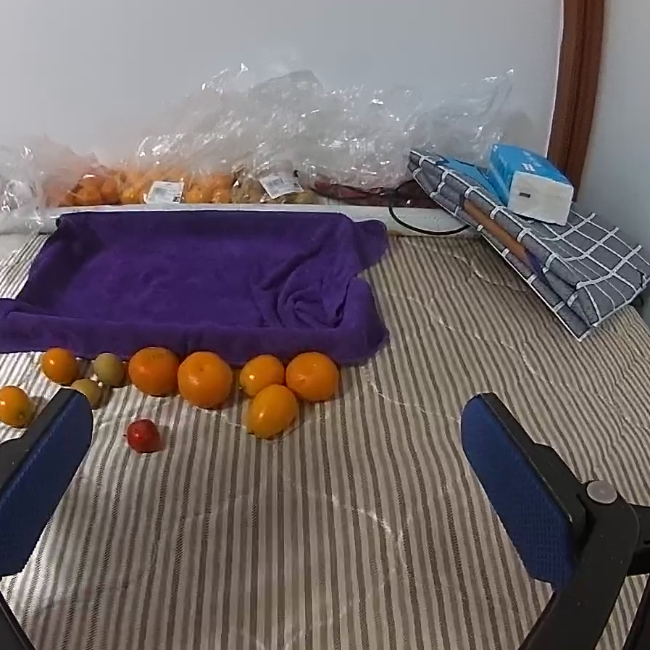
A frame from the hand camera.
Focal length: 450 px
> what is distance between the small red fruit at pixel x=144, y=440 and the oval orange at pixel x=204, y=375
about 6.6 centimetres
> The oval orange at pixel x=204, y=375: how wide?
about 4.2 centimetres
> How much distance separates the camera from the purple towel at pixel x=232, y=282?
about 45.9 centimetres
